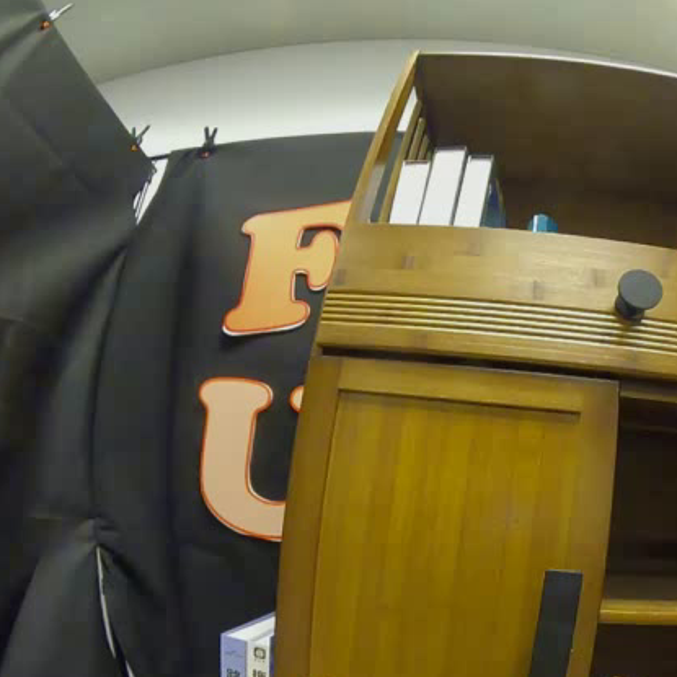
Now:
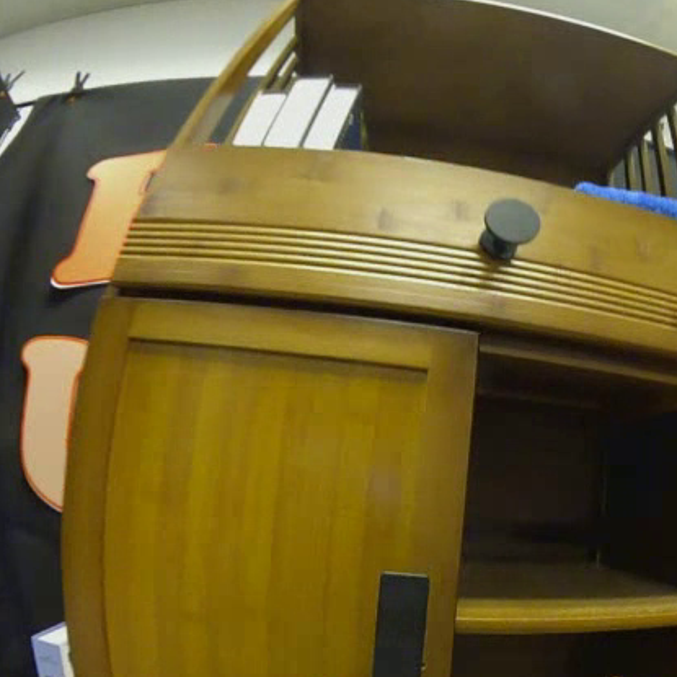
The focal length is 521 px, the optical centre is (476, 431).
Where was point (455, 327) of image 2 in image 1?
[600, 377]
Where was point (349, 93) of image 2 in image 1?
[484, 164]
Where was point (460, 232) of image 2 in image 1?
[598, 297]
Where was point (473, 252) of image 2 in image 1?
[610, 314]
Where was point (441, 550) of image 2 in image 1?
[590, 558]
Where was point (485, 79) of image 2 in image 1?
[597, 134]
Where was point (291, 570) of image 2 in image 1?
[472, 570]
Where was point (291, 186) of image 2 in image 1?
[455, 262]
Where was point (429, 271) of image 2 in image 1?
[576, 332]
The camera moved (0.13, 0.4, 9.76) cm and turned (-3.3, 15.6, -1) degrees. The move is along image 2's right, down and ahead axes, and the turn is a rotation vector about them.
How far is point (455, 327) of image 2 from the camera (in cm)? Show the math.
Match in image 1: (600, 377)
Lens distortion: too large to triangulate
Depth by eye ≈ 36.3 cm
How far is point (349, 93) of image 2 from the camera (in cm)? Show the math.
Match in image 1: (484, 164)
Lens distortion: too large to triangulate
Depth by eye ≈ 46.0 cm
